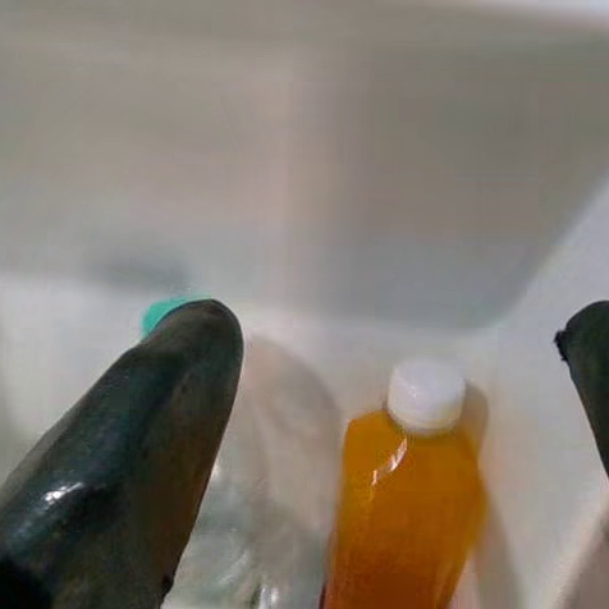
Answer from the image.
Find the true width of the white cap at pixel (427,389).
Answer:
0.029m.
